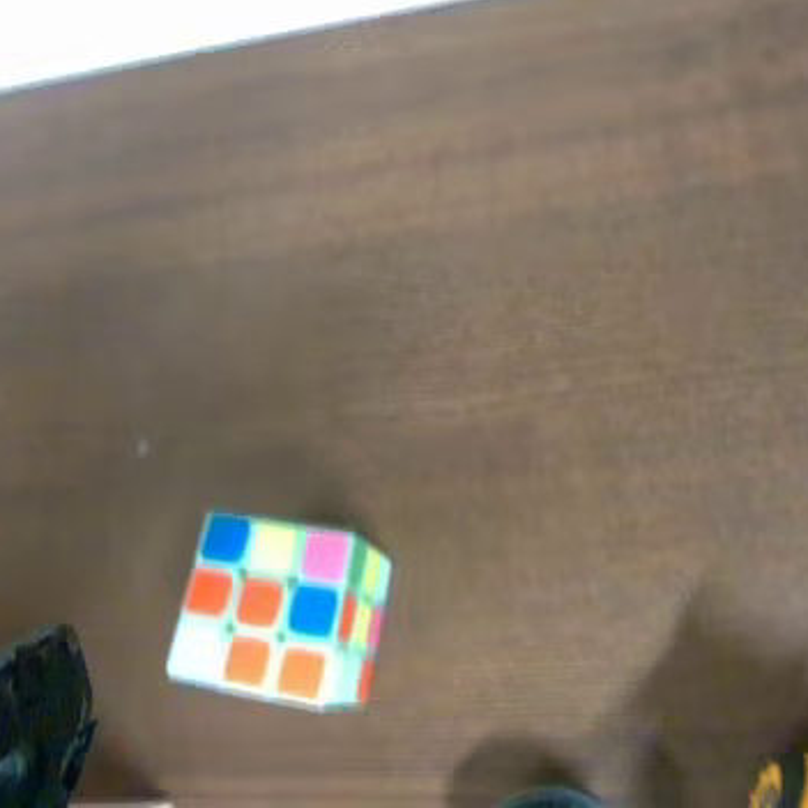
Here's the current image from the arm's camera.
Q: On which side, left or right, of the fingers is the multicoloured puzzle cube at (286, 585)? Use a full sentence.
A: The side of the gripper that the multicoloured puzzle cube at (286, 585) is on is the left.
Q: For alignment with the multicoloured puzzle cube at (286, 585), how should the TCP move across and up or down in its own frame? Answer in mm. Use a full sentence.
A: In the gripper's frame, pointing the fingers straight at the multicoloured puzzle cube at (286, 585) calls for a shift of 55 mm left and 94 mm down.
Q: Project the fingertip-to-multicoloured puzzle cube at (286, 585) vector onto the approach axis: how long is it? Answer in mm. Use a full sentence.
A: Along where the gripper points, the separation between its tips and the multicoloured puzzle cube at (286, 585) is 130 mm.
